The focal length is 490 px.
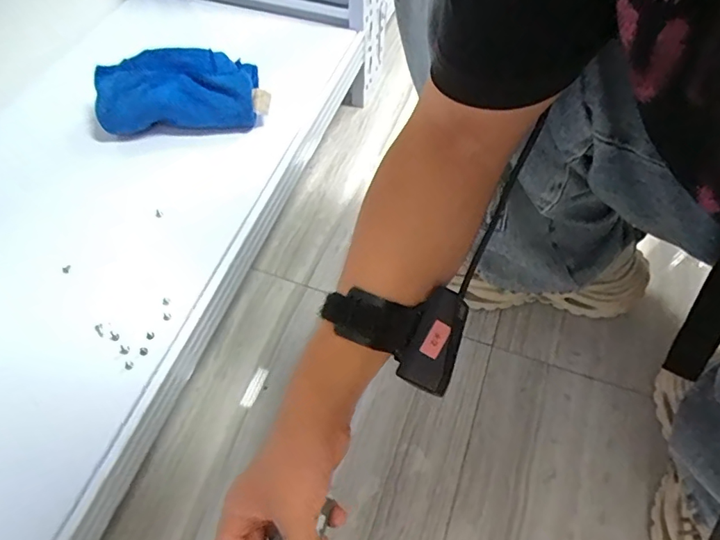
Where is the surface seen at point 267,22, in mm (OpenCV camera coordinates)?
(-146, -393, 779)

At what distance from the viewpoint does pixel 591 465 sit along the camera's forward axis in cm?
53.8

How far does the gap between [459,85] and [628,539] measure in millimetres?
487

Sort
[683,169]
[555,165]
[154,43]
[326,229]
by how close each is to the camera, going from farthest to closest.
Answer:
[154,43]
[326,229]
[555,165]
[683,169]

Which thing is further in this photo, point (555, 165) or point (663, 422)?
point (663, 422)

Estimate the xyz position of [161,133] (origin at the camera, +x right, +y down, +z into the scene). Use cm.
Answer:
(-24.9, -17.1, 61.6)

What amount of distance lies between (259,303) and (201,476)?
216mm

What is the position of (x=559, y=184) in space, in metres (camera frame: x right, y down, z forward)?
(0.170, -0.073, 0.419)

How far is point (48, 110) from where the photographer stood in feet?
2.53

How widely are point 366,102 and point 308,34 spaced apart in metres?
0.14

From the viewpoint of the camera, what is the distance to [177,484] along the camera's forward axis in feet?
1.75

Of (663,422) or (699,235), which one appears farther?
(663,422)

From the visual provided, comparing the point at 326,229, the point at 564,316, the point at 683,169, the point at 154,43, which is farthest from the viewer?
the point at 154,43

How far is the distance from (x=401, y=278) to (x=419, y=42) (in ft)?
0.64

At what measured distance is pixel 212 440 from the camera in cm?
55.9

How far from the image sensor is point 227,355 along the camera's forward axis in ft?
2.00

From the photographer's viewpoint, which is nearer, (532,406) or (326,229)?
(532,406)

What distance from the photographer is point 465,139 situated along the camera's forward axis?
0.33 meters

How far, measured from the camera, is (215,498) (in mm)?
534

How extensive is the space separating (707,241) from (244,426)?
0.50m

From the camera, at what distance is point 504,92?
0.984ft

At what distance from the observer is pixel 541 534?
0.51 meters

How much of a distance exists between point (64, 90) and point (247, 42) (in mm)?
302
